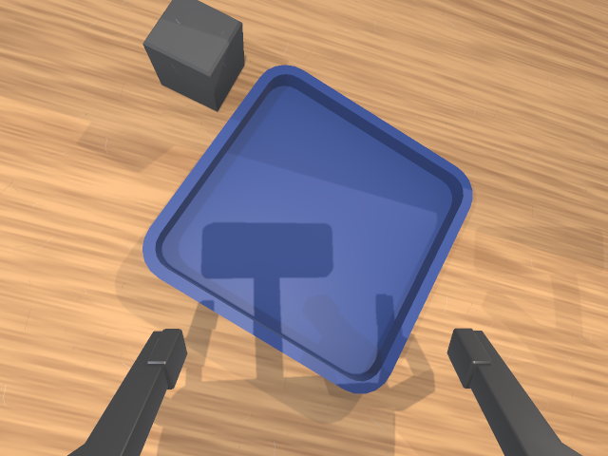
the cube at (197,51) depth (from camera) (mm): 188
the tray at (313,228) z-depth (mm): 219
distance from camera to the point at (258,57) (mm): 239
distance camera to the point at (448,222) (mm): 224
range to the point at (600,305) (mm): 242
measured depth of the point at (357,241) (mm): 221
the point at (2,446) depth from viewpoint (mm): 176
